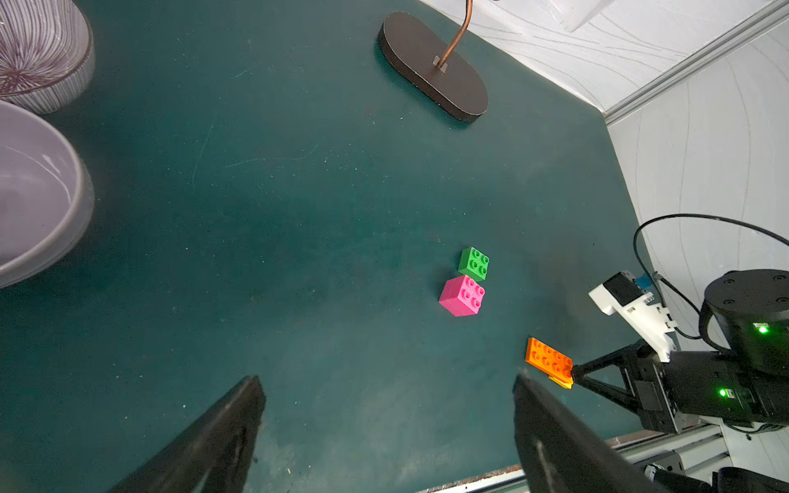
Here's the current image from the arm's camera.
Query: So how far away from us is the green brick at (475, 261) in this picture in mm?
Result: 356
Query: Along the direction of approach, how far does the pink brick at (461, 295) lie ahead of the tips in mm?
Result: 188
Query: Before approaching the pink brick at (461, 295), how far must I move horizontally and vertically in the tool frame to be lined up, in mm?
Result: right: 79, then down: 106
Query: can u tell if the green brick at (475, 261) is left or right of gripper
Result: right
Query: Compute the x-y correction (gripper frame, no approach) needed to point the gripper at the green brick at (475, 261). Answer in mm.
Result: right: 108, then down: 97
